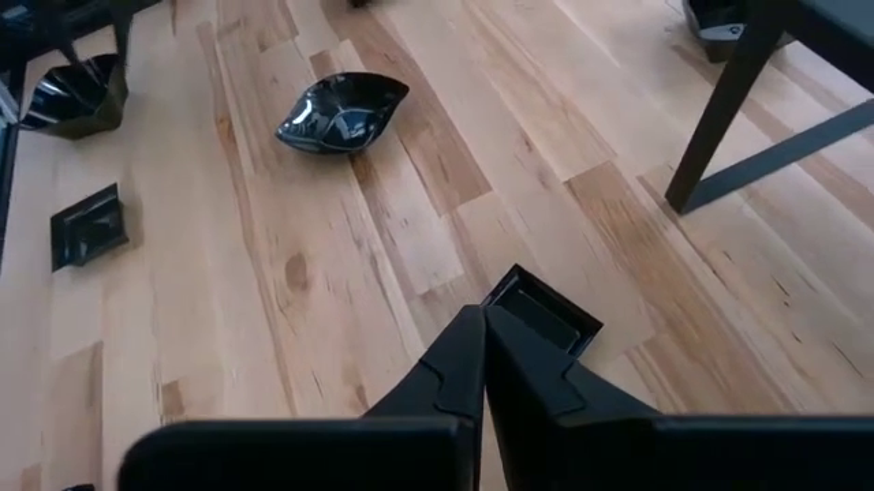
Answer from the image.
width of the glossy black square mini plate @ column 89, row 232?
About 6.3 cm

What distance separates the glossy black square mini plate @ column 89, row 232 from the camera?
About 36.0 cm

